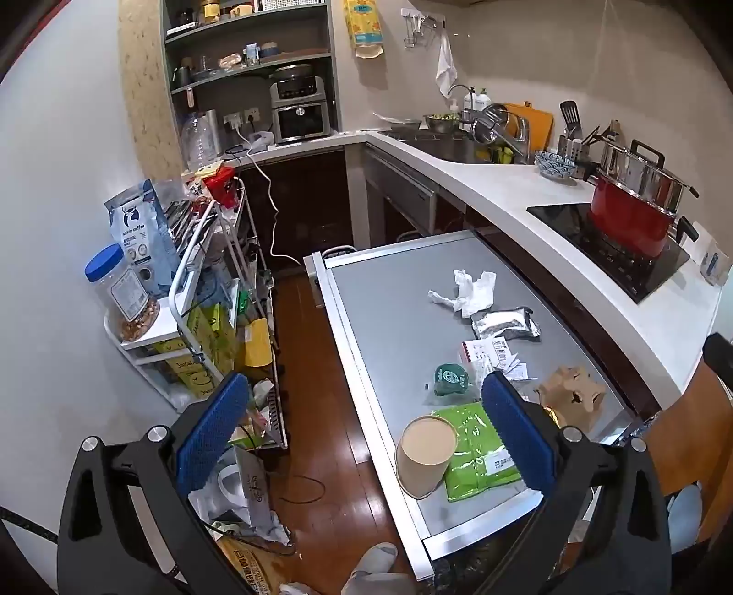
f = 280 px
The spot at (334, 145) is at a depth of one hundred sixteen centimetres.
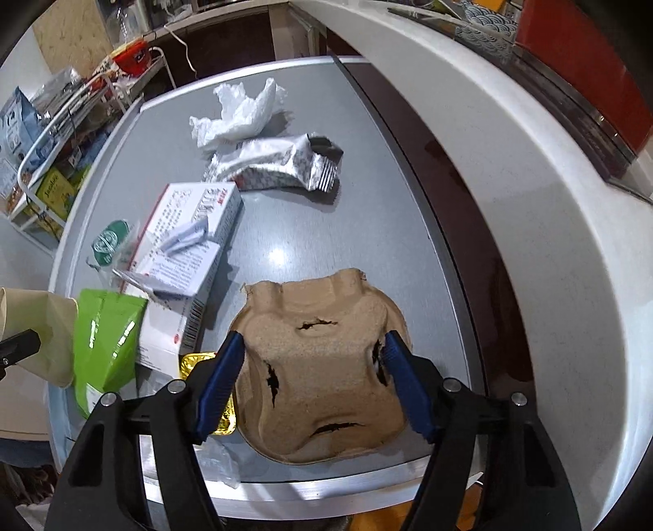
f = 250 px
The spot at (117, 167) is at a depth of twenty-four centimetres.
